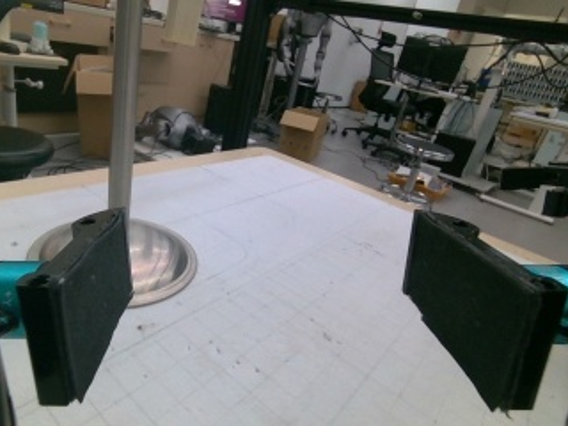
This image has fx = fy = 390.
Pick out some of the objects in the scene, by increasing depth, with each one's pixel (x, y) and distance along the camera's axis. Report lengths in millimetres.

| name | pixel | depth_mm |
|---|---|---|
| round metal base pole | [164, 263] | 351 |
| cardboard box | [93, 75] | 2098 |
| metal stool | [418, 148] | 2116 |
| round metal base pole | [398, 192] | 2342 |
| cardboard box | [302, 130] | 3019 |
| cardboard box | [522, 135] | 3580 |
| black office chair | [371, 96] | 3840 |

